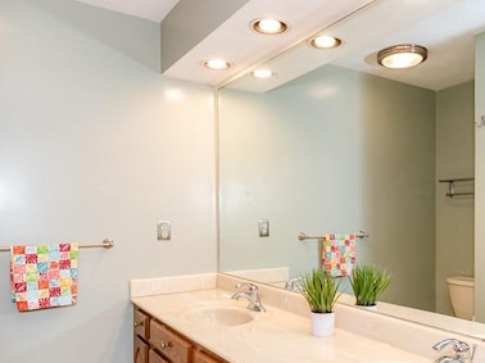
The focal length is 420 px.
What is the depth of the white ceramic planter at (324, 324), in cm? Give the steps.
Edges: (323, 312), (323, 337)
Actual size ≈ 9.5 cm
Size in pixels = 337 - 312 = 25 px
Distance = focal length × actual size / size in pixels = 420 × 9.5 / 25 = 159.6 cm
